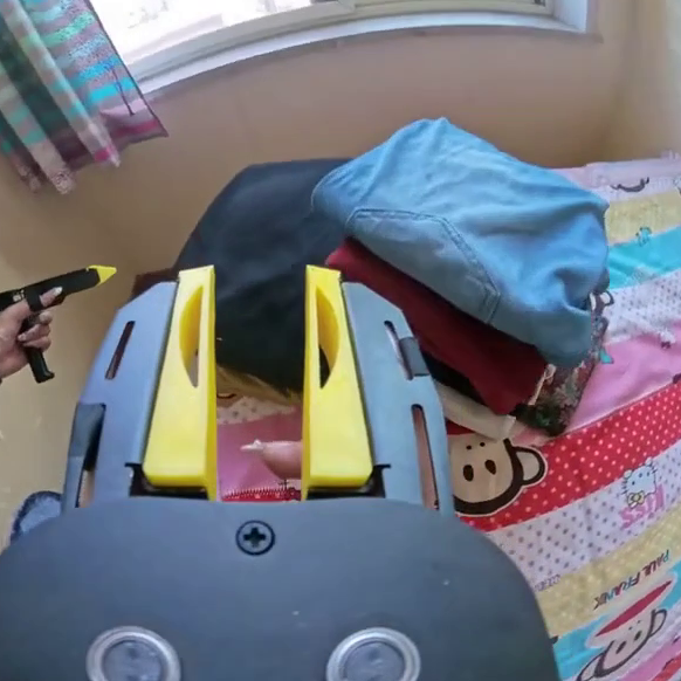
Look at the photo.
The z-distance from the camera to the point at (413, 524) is 0.056 m.
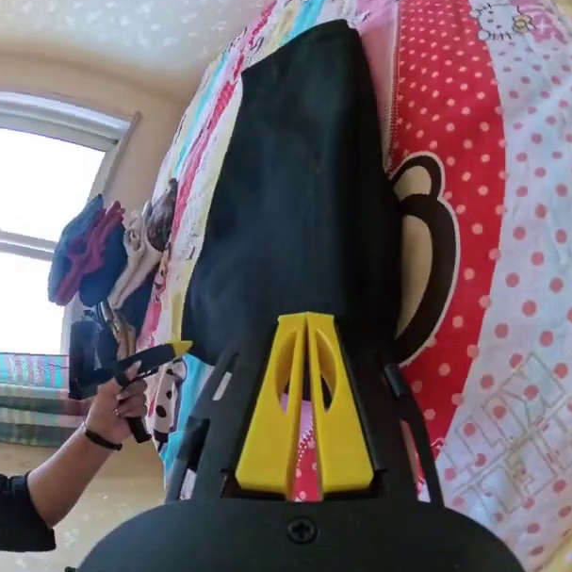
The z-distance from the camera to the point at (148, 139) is 1.267 m.
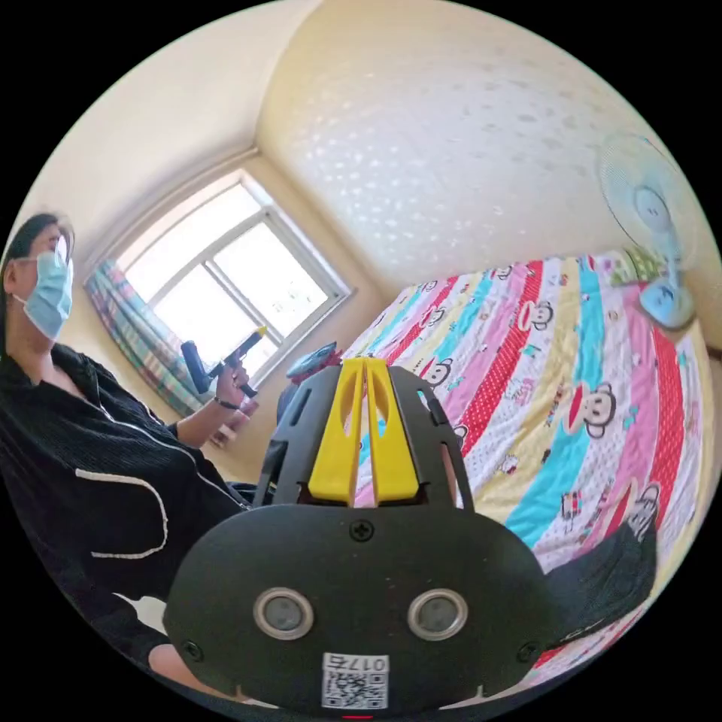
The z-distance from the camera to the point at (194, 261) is 1.351 m.
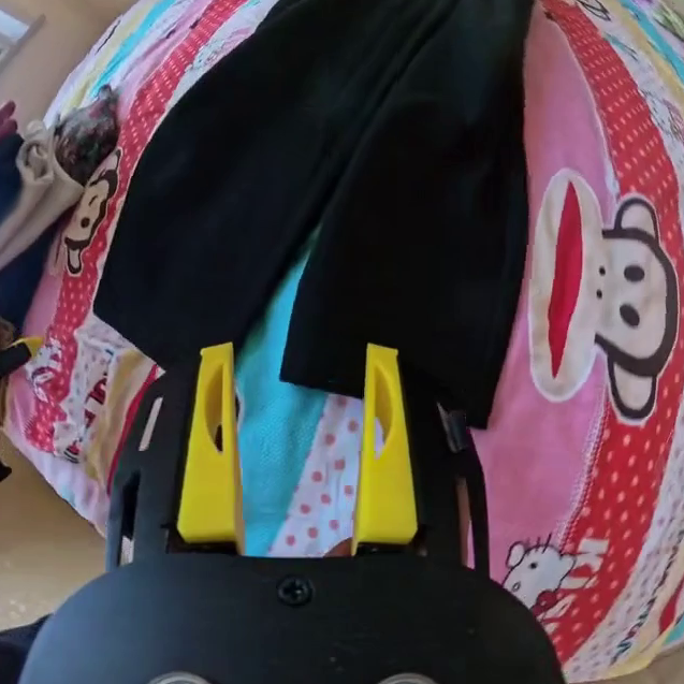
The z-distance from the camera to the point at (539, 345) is 0.181 m.
